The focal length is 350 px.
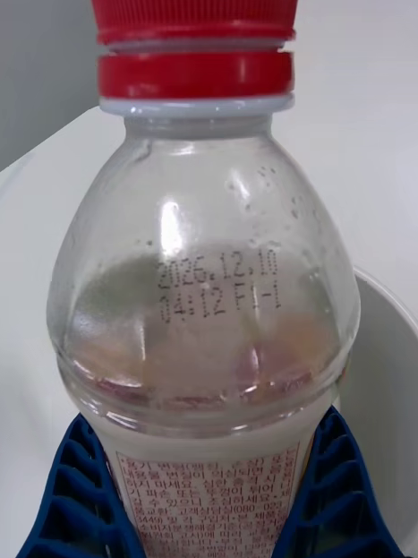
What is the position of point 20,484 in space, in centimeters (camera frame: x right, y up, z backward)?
(-23.6, -25.7, -42.9)

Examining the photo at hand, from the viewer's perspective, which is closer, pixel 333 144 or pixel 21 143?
pixel 333 144

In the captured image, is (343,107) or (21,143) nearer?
(343,107)

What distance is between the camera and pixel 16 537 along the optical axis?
0.41 m

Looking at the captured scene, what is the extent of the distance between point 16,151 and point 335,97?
2.100 ft

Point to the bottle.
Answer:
(204, 290)

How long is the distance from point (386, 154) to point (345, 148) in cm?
5.9

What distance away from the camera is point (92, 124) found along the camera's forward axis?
0.69 metres

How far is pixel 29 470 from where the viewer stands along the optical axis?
43.5 cm

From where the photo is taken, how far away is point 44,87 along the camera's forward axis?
0.75 metres

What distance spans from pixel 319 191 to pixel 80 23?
0.64 meters

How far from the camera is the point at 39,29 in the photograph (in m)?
0.70

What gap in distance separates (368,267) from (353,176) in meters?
0.15

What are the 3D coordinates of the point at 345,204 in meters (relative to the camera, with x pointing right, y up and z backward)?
(0.196, 0.106, -0.505)

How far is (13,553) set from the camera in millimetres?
400

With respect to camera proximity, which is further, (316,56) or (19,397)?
(316,56)

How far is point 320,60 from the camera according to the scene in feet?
2.09

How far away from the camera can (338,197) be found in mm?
513
